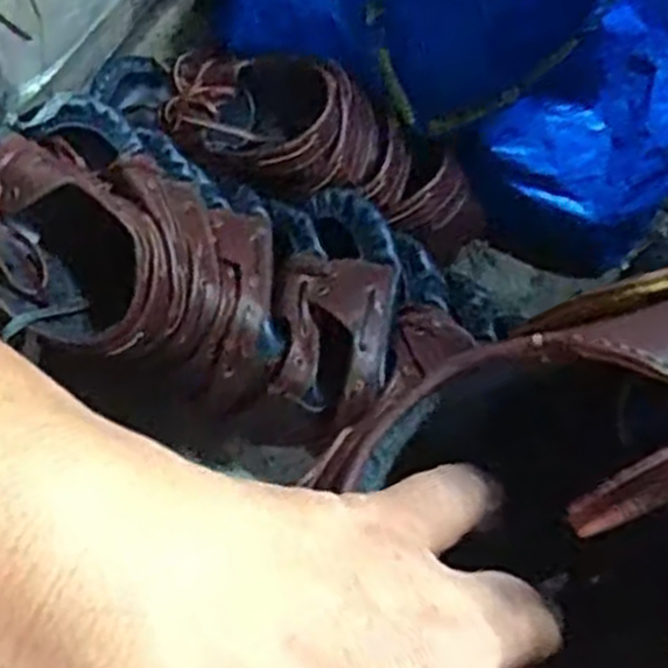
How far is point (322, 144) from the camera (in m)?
0.743
